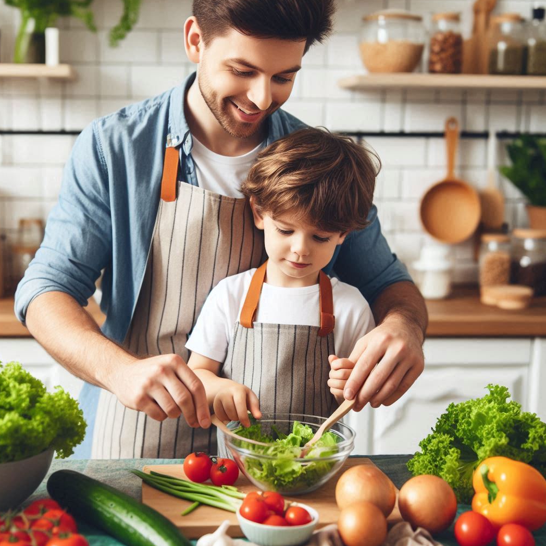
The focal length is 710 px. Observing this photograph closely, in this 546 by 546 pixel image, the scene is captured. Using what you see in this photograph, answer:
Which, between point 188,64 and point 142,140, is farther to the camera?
point 188,64

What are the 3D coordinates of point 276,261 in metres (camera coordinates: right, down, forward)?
(0.01, -0.02, 1.46)

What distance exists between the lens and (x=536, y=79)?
2.64 m

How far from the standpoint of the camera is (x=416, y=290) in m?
1.68

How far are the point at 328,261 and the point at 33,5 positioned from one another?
5.68 feet

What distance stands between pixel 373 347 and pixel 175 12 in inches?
75.0

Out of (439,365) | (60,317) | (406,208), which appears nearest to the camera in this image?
(60,317)

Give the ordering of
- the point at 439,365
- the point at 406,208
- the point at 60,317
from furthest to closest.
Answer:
1. the point at 406,208
2. the point at 439,365
3. the point at 60,317

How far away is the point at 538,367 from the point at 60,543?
1980 millimetres

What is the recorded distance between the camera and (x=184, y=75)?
2.76 metres

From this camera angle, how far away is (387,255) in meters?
1.72

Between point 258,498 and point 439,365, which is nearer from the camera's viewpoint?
point 258,498

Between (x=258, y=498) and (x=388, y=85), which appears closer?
(x=258, y=498)

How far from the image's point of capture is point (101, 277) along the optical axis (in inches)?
67.8

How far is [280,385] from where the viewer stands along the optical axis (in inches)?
58.4

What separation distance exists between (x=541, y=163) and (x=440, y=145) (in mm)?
403

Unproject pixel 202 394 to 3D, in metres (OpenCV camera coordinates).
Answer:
(-0.11, 0.20, 1.14)

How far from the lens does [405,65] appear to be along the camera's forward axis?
268 centimetres

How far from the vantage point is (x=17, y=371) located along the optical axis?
111cm

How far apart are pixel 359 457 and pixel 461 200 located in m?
1.80

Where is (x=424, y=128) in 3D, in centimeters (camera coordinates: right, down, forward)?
(62, -59, 291)

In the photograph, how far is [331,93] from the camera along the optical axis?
9.35ft

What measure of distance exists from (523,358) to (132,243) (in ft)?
5.02
